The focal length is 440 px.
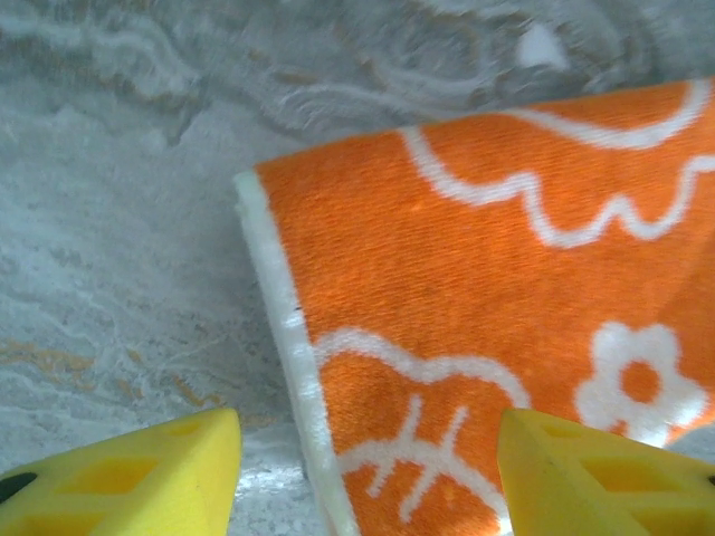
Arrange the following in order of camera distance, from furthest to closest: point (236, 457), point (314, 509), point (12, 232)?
1. point (314, 509)
2. point (12, 232)
3. point (236, 457)

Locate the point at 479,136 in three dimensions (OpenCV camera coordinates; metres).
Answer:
(0.035, -0.039, 0.131)

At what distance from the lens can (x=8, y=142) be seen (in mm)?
117

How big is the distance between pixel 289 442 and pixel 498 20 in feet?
0.534

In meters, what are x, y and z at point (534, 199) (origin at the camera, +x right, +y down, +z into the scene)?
(0.053, -0.022, 0.136)

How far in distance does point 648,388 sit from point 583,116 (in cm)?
9.6

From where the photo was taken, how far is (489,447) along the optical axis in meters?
0.130

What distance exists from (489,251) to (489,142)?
3.3 cm

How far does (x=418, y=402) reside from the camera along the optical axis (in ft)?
0.417

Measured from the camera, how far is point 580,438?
0.075m

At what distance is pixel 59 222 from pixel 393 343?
0.325 feet

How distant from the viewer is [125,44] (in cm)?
12.4

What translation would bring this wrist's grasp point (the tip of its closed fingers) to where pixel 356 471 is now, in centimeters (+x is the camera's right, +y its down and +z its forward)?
(-0.3, 2.0, 2.4)

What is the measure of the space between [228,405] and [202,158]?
0.075 metres

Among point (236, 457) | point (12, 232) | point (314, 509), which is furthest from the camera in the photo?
point (314, 509)

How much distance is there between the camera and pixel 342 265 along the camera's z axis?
118mm

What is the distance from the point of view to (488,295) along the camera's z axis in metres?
0.135

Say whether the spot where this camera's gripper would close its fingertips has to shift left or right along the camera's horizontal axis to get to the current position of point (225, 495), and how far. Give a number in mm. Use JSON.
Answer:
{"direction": "left", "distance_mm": 28}

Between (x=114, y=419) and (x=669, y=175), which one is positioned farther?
(x=669, y=175)

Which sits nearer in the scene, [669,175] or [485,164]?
[485,164]

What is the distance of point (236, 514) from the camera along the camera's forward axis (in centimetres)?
13.3

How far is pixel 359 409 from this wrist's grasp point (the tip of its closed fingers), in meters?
0.027

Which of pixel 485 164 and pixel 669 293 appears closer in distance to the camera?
pixel 485 164

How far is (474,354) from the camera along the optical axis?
13.3 centimetres

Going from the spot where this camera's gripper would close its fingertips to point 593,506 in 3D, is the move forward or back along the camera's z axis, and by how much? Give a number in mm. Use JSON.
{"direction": "back", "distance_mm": 36}

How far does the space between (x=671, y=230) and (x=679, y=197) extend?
0.040 feet

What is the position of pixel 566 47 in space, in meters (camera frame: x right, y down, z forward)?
(0.078, -0.084, 0.165)
